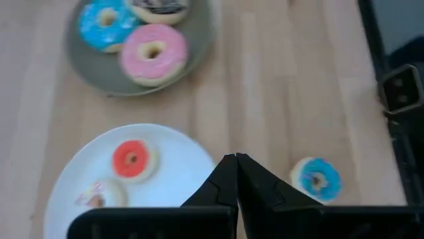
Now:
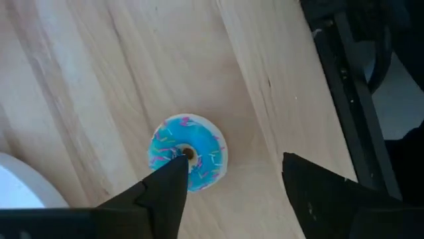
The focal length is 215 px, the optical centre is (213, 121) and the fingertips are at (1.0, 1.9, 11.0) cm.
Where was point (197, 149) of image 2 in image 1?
[328, 177]
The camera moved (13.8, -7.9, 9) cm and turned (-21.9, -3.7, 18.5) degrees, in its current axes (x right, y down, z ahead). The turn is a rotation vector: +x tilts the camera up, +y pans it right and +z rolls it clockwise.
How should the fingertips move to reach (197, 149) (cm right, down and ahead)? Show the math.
In image 1: (328, 177)
Lens distortion: small
Without the rotation = (328, 177) rotated by (21.9, 3.7, -18.5) degrees = (346, 52)
Shift in x = 346 − 197 = 149 px
Pixels from centre = 346 − 213 = 133 px
Depth = (focal length × move right − pixels from centre × move ahead) / shift = (215 × 13.8 − 133 × 9) / 149 = (2967 − 1197) / 149 = 1770 / 149 = 11.9 cm
Right of the camera = (x − centre x) × depth / focal length = (197 − 213) × 11.9 / 215 = -0.9 cm
Down from the camera = (y − centre y) × depth / focal length = (149 − 121) × 11.9 / 215 = 1.5 cm
Offset = (right, down, depth) − fingertips = (-0.9, 1.5, 11.9) − (1.0, 1.9, 11.0) = (-1.9, -0.4, 0.9) cm
Between the fingers? maybe
